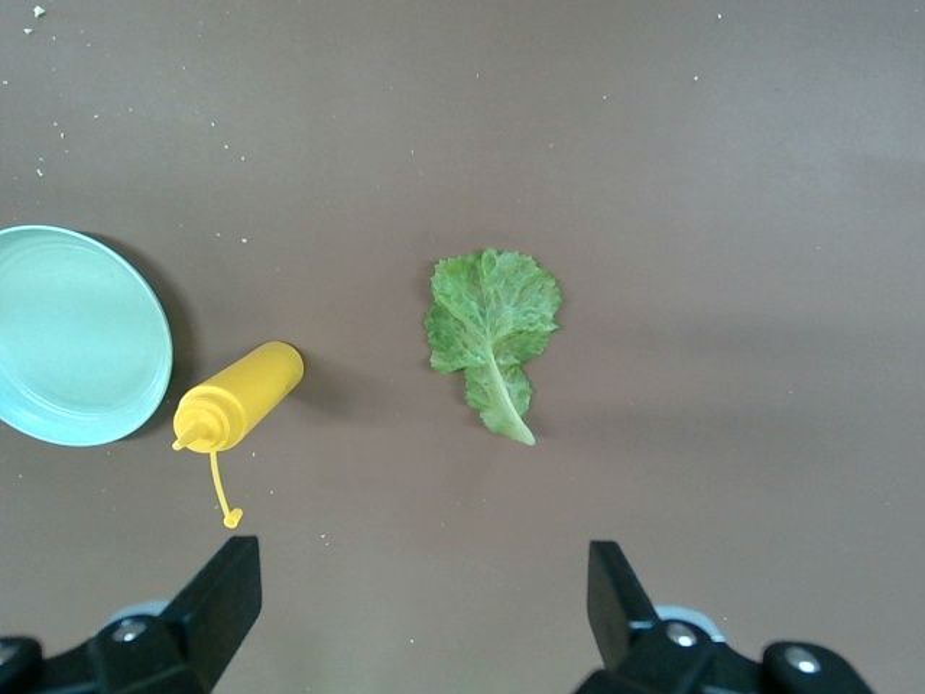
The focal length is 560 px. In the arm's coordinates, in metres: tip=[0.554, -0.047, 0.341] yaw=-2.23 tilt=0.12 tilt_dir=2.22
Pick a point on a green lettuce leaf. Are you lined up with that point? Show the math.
Green lettuce leaf: pixel (489, 321)
Spot straight below the gripper: (461, 330)
Gap right in the image: about 0.024 m
Gap up in the image: about 0.008 m
Image right, in the arm's axes = (cos(yaw), sin(yaw)) = (cos(-2.23), sin(-2.23)) = (-0.612, -0.790)
Image up, in the arm's axes = (-sin(yaw), cos(yaw)) = (0.790, -0.612)
Move = gap right * image right + gap up * image up = 0.024 * (-0.612, -0.790) + 0.008 * (0.790, -0.612) = (-0.008, -0.024) m
Target = tip + move = (0.554, -0.047) + (-0.008, -0.024) = (0.546, -0.071) m
Length of the move = sqrt((-0.008)^2 + (-0.024)^2) = 0.025 m
Lined up (within 0.02 m)? 0.025 >= 0.02, so no
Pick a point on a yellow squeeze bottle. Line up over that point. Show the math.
Yellow squeeze bottle: pixel (226, 405)
Spot straight below the gripper: (461, 330)
Gap right in the image: about -0.153 m
Gap up in the image: about -0.025 m
Image right, in the arm's axes = (cos(yaw), sin(yaw)) = (cos(-2.23), sin(-2.23)) = (-0.612, -0.790)
Image up, in the arm's axes = (-sin(yaw), cos(yaw)) = (0.790, -0.612)
Move = gap right * image right + gap up * image up = -0.153 * (-0.612, -0.790) + (-0.025) * (0.790, -0.612) = (0.074, 0.136) m
Target = tip + move = (0.554, -0.047) + (0.074, 0.136) = (0.628, 0.089) m
Length of the move = sqrt(0.074^2 + 0.136^2) = 0.155 m
Already lined up (within 0.02 m)? 0.155 >= 0.02, so no
